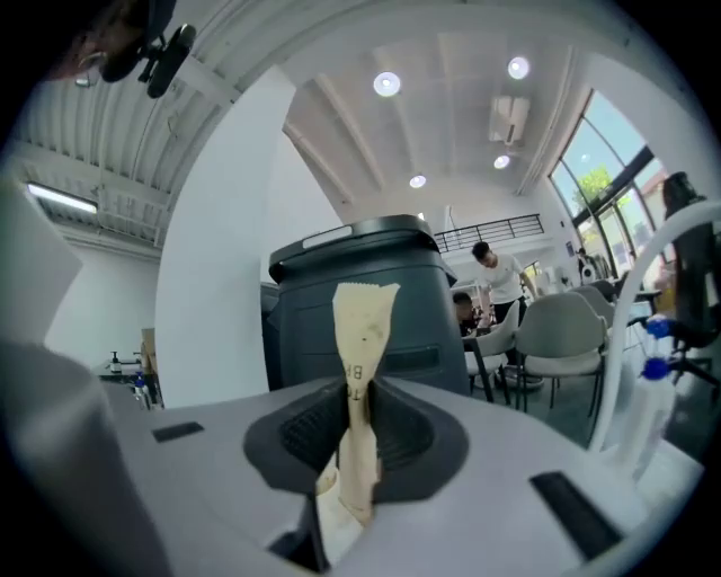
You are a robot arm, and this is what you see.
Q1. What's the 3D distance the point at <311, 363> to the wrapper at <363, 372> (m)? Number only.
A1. 0.36

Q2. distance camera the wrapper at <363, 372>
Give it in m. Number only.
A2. 0.10

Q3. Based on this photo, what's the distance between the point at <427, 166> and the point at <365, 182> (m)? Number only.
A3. 2.07

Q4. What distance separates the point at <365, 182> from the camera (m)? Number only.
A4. 5.18

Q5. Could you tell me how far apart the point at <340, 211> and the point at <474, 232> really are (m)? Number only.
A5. 4.81

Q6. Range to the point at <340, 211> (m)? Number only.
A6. 6.02

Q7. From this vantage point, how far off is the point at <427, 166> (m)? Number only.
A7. 4.37

